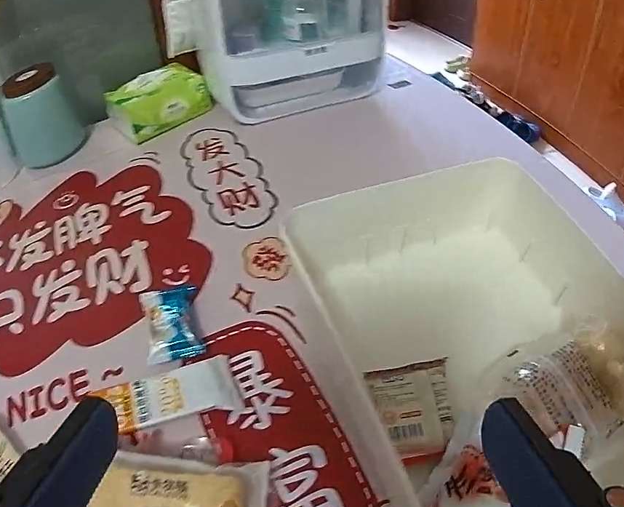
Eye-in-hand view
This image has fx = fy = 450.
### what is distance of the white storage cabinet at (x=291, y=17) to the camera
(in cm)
The depth is 50.8 centimeters.

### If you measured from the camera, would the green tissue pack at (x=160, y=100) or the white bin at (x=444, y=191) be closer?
The white bin, it seems.

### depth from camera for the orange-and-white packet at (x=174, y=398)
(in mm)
306 millimeters.

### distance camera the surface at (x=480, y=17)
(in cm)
The surface at (x=480, y=17) sits about 184.8 centimeters away.

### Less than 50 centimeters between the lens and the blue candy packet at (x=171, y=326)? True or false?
True.

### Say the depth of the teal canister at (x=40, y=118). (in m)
The depth is 0.500 meters.

